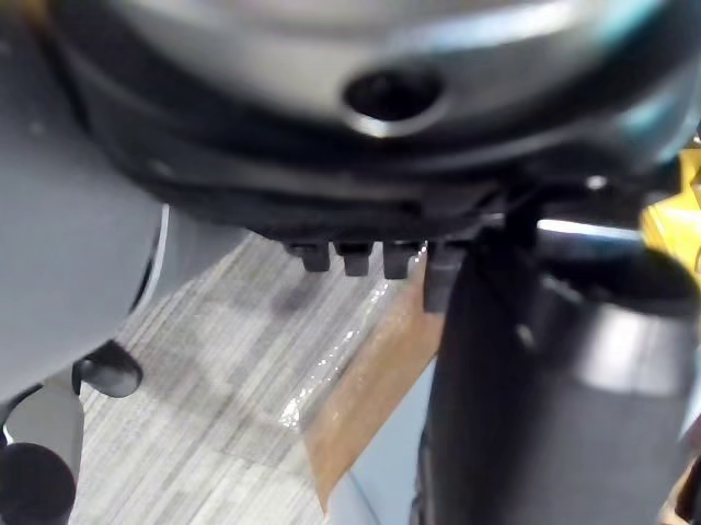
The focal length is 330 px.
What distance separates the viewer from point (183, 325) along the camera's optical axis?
58.8 centimetres

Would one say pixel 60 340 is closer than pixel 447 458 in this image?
No

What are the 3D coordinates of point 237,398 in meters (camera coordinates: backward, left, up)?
(-0.675, 0.266, -0.242)

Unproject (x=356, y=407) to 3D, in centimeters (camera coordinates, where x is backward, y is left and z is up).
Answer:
(-63.2, 1.9, -24.4)

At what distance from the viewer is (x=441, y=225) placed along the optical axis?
0.243ft

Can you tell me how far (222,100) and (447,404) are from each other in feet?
0.21

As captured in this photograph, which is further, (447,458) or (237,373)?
(237,373)

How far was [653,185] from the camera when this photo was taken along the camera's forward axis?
4.3 centimetres

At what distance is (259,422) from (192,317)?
28.4cm

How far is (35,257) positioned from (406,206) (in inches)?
3.95

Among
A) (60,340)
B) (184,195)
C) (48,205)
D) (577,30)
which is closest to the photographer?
(577,30)

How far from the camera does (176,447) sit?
65.6cm

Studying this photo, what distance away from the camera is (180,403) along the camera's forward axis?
0.63 m

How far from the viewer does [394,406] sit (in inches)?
22.00

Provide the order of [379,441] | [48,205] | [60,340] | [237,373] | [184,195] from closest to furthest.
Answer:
[184,195]
[48,205]
[60,340]
[379,441]
[237,373]

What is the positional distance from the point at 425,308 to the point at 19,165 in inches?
4.98

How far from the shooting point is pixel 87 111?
0.05 m

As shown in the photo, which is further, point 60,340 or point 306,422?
point 306,422

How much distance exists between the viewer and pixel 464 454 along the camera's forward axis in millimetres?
60

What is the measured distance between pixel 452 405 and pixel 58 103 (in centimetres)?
11.2

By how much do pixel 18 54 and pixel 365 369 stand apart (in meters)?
0.65

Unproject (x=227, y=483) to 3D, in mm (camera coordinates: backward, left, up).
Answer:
(-731, 310, -451)

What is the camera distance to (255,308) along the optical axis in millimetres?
630
